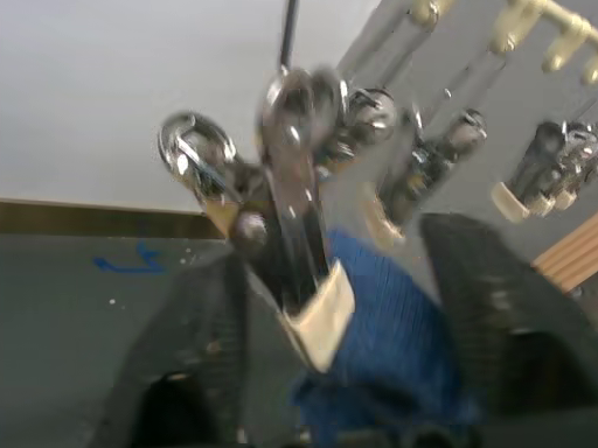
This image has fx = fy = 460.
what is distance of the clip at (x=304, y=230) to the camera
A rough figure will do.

It's about 10 centimeters away.

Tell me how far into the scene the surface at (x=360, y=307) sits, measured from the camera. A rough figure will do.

About 10 centimeters from the camera.

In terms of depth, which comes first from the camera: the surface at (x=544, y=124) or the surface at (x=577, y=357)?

the surface at (x=577, y=357)

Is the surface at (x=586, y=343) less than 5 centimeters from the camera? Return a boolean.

False

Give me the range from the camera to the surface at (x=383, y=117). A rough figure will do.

Depth: 12 centimeters.

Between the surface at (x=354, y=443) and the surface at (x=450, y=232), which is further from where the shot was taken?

The surface at (x=450, y=232) lies farther out.

